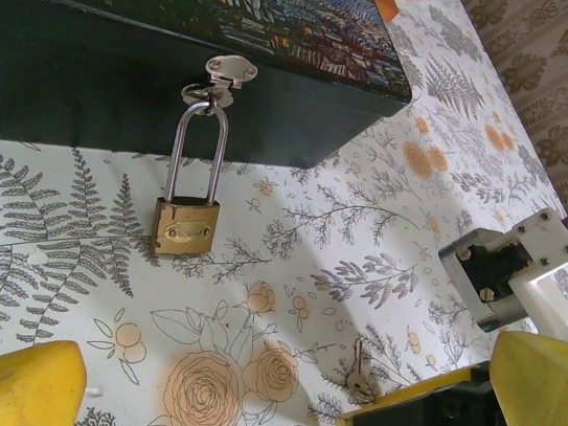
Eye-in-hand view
What's the camera's distance to the Starry Night box located at 97,92?
Answer:
16.0 centimetres
distance camera the little silvery hasp located at 222,71
Answer:
16.1 centimetres
How far away does the padlock located at 187,230 sit from the point where this was shot?
Answer:
19.0 centimetres
How far from the camera would you say pixel 490,31 is?
Answer:
72.6 centimetres
How long would a straight line from pixel 497,102 to the little silvery hasp located at 222,71 be?
Answer:
56.7 centimetres
How far away does pixel 48,372 sit from the point where this was shot?
Answer:
8.2 centimetres
What distance separates pixel 477,332 from the camera?
Answer:
33.3 centimetres
